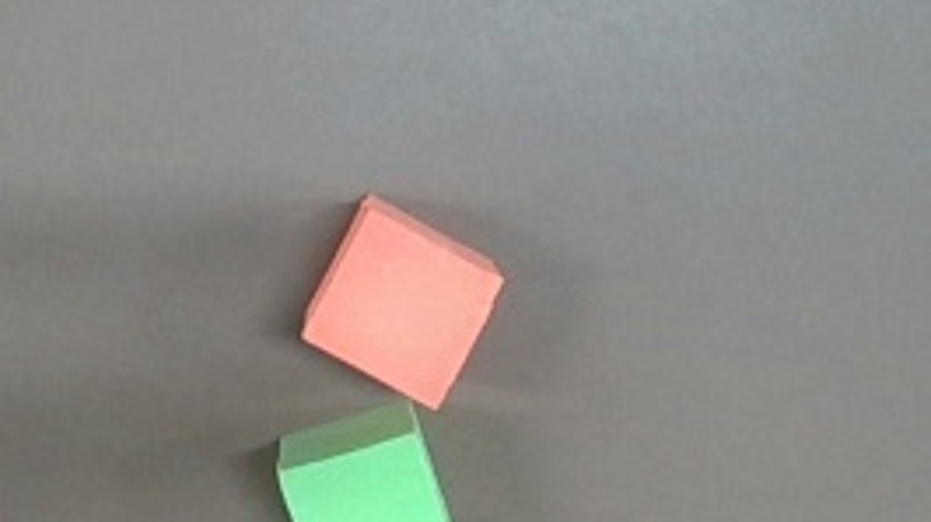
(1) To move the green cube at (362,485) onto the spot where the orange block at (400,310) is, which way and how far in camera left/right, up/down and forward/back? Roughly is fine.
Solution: Right 0.02 m; up 0.07 m; back 0.01 m.
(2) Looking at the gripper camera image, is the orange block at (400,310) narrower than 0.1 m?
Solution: Yep.
